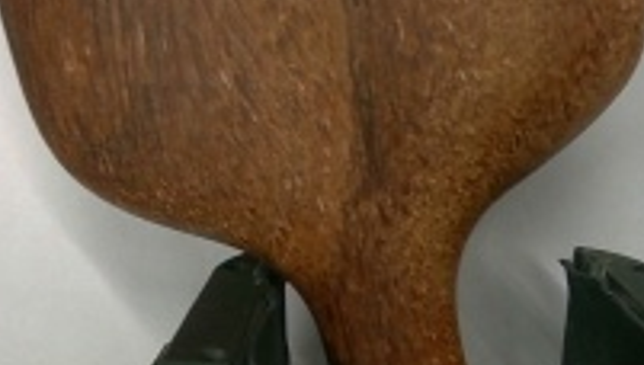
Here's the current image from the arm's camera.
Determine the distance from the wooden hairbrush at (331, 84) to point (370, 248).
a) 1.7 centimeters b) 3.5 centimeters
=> a
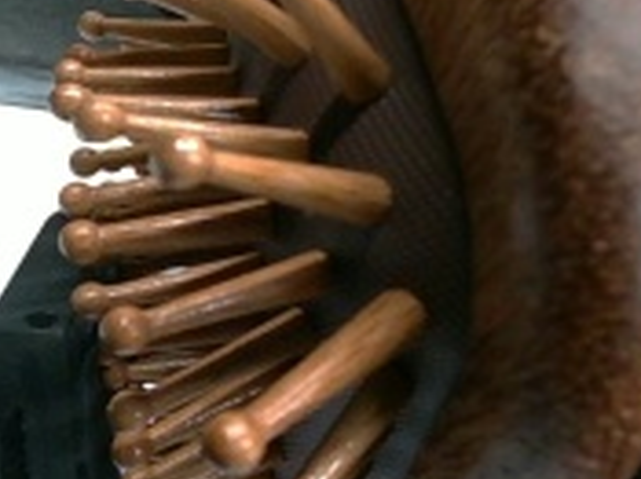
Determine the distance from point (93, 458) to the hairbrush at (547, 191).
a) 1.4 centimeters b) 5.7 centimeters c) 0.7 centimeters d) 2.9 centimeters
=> b
